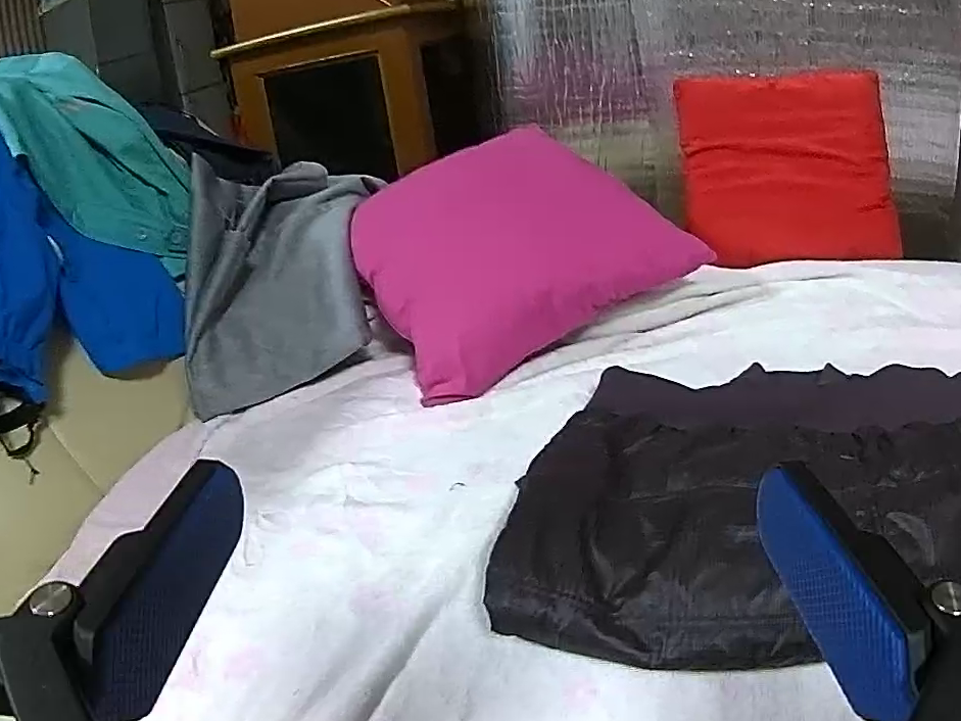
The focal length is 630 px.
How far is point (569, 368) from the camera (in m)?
0.752
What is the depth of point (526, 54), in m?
1.212
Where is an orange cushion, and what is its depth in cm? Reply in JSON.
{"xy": [787, 174], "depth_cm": 100.3}
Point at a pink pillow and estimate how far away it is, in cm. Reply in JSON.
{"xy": [503, 243], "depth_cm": 76.9}
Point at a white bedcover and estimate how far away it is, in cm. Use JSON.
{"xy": [344, 676], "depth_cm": 40.0}
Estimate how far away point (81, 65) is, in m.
0.767
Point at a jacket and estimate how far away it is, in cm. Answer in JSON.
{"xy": [95, 155], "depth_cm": 74.0}
